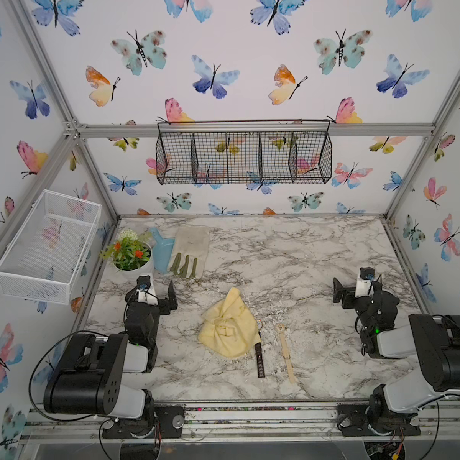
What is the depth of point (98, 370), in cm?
45.6
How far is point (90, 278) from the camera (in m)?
1.09
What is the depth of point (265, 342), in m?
0.90
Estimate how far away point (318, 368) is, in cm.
84.5
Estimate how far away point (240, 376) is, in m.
0.83
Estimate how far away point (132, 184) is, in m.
1.15
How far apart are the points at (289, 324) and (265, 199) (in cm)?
52.1
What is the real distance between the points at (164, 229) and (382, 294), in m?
0.83
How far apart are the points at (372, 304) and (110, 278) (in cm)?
85.2
